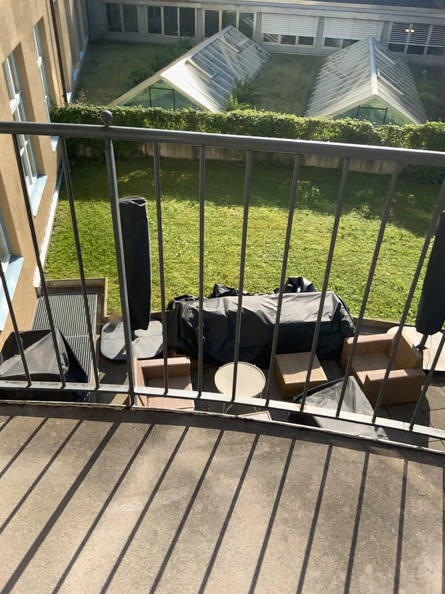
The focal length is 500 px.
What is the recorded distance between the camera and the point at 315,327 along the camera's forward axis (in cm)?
159

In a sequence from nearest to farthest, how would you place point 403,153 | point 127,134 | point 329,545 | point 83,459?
point 403,153 → point 127,134 → point 329,545 → point 83,459

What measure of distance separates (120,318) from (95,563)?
2.41 feet

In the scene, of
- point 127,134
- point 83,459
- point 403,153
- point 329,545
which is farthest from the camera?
point 83,459

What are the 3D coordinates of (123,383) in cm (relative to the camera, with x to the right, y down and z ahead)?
(-38, 33, 187)

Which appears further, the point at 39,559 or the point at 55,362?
the point at 55,362

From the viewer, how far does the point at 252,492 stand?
1589mm

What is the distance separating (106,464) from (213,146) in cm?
107

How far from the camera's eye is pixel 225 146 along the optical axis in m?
1.33

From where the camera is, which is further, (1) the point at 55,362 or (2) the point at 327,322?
(1) the point at 55,362

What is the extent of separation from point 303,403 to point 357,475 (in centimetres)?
32

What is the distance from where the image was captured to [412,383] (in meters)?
1.67

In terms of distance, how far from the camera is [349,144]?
1284 millimetres

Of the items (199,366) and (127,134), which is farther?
(199,366)

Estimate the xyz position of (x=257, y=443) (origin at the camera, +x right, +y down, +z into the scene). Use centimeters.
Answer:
(12, 52, 174)

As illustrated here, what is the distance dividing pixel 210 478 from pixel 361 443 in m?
0.55

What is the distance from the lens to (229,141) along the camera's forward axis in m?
1.33

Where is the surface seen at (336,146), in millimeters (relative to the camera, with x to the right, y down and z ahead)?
(288, -382, 1271)

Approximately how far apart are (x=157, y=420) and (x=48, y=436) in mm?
380

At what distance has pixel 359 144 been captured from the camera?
1.29 meters

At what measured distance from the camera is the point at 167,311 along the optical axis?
5.39 feet

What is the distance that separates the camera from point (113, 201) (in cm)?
145

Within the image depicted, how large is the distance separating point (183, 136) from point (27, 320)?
0.81 m
